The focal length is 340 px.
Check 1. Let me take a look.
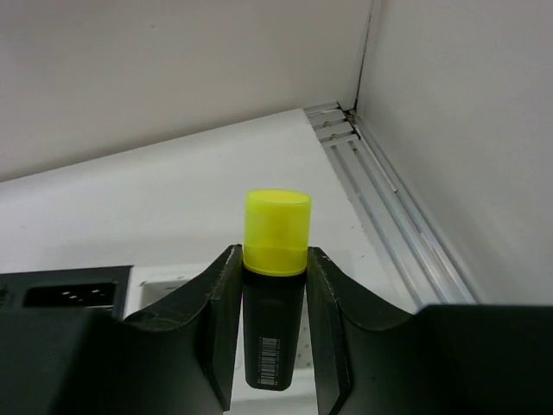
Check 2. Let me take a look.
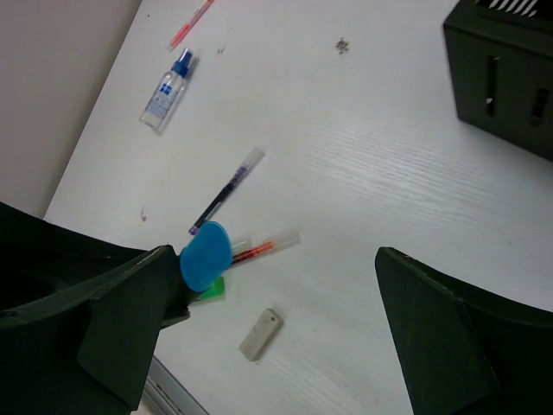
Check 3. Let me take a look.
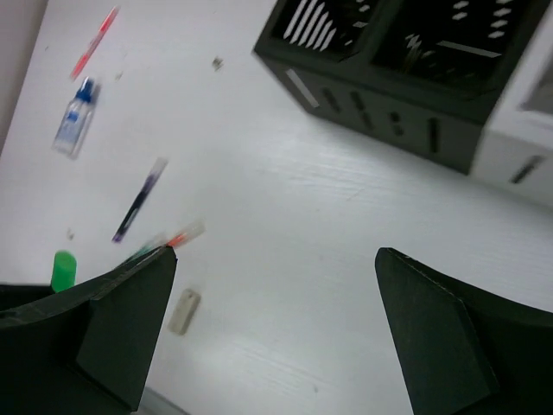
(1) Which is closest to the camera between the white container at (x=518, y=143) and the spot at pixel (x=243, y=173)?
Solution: white container at (x=518, y=143)
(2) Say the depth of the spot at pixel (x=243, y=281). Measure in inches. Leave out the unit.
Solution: 15.6
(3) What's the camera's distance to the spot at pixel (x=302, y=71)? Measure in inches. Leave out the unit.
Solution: 10.7
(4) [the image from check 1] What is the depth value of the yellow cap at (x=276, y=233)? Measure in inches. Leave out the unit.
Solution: 5.1
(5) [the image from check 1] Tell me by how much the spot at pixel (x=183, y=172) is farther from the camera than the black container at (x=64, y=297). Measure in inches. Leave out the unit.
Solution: 7.9
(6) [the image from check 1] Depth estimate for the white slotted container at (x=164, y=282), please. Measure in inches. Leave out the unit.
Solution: 11.1
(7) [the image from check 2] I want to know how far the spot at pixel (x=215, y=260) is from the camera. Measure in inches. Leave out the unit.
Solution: 6.9
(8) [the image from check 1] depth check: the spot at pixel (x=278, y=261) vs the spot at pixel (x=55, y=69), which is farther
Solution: spot at pixel (x=55, y=69)
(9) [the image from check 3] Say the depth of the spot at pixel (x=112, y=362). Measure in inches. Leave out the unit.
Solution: 3.7
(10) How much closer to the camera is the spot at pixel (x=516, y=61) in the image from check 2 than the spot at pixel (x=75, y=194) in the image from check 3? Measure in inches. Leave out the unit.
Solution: 14.4
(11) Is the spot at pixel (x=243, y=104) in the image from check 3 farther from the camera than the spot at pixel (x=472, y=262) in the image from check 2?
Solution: yes
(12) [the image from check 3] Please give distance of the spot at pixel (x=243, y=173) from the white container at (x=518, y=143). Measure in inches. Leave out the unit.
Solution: 11.3
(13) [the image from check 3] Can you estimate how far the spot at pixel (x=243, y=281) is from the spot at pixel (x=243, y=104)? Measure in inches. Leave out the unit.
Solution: 8.8
